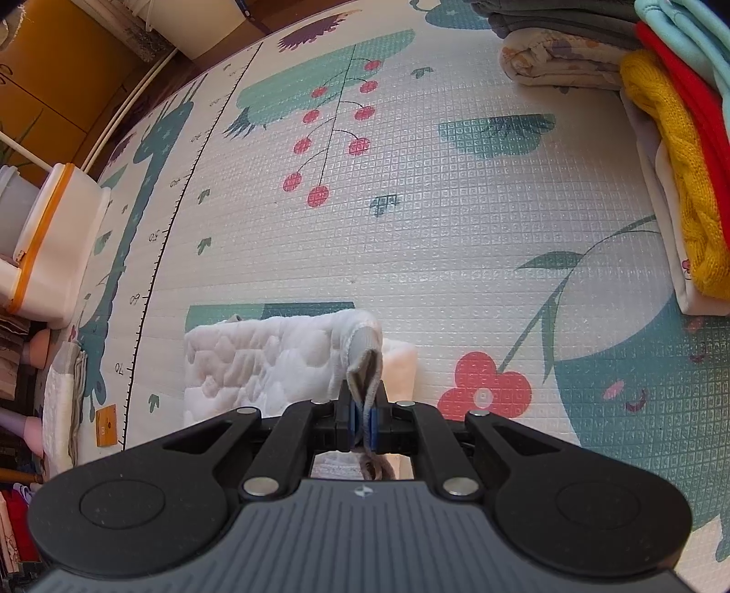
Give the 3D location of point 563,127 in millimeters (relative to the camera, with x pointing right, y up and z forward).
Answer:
(173, 154, 222)

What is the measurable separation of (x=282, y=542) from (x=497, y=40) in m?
0.461

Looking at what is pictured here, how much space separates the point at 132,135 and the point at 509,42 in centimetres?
108.5

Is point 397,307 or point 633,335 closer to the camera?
point 633,335

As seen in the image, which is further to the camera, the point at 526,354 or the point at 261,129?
the point at 261,129

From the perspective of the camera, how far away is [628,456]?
0.142m

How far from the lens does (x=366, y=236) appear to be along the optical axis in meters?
0.270

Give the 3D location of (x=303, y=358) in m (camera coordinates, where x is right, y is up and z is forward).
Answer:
(-0.030, -0.027, 0.179)

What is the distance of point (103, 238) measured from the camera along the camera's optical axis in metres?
0.582

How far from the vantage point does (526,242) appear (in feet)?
0.696

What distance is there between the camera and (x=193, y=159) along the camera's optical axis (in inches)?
18.51

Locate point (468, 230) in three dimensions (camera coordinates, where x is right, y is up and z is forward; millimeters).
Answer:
(79, 56, 234)

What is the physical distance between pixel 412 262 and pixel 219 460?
0.676ft

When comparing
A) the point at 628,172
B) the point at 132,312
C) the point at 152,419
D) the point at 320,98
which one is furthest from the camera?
the point at 132,312

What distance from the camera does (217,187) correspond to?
0.400 meters

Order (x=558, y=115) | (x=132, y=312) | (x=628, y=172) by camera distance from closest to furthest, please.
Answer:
(x=628, y=172) < (x=558, y=115) < (x=132, y=312)

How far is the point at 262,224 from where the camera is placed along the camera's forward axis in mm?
332

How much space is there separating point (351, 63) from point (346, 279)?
328 mm

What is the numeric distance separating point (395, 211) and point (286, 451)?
230 mm

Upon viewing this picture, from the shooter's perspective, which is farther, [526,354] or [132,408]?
[132,408]

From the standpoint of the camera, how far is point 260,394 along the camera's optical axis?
20.2 cm

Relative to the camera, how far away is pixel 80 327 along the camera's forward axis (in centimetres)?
50.9

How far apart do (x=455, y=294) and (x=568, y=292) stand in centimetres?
7.8
